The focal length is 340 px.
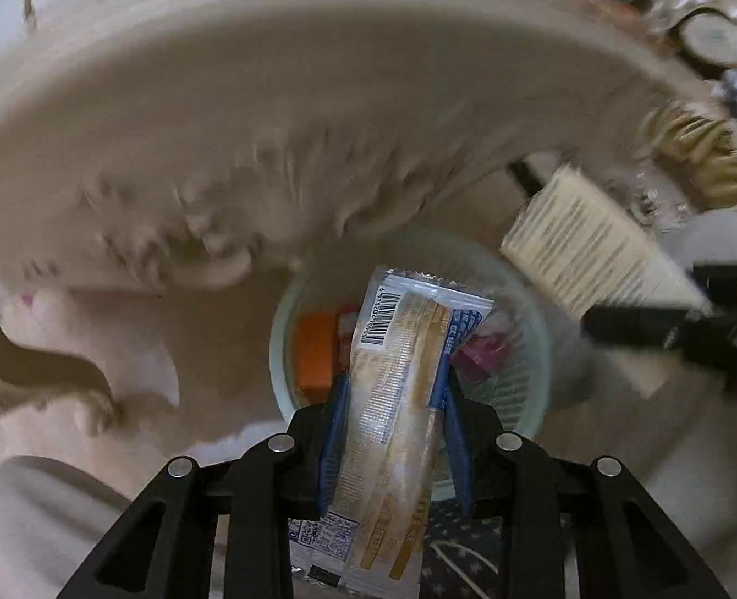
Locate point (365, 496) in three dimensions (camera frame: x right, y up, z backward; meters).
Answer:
(-0.002, -0.059, -0.089)

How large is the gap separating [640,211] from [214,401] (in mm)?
946

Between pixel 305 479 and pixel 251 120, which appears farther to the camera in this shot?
pixel 251 120

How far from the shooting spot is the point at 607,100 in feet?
0.708

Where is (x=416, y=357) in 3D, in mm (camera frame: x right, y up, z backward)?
(16, -19, -110)

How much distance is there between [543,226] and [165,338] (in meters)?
0.546

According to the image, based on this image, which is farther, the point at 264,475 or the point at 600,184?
the point at 600,184

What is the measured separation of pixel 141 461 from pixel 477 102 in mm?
600

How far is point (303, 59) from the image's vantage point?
9.7cm

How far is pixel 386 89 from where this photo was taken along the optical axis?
0.136 m

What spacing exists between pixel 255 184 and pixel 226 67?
0.078 meters

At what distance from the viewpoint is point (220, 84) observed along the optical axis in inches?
3.71

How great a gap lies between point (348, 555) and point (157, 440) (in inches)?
18.78

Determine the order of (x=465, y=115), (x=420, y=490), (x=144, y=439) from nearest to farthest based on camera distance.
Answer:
1. (x=420, y=490)
2. (x=465, y=115)
3. (x=144, y=439)

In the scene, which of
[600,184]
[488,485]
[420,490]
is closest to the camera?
[488,485]

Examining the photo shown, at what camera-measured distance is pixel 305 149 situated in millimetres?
151

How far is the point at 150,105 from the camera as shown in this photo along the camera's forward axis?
3.42 inches

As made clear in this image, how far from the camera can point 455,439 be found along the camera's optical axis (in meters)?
0.085

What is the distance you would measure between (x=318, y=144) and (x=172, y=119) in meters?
0.073

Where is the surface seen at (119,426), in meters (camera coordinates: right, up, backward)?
(-0.403, -0.200, -0.404)

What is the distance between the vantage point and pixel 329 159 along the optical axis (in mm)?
167

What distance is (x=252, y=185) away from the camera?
0.527 ft

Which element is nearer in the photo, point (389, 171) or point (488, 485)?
point (488, 485)
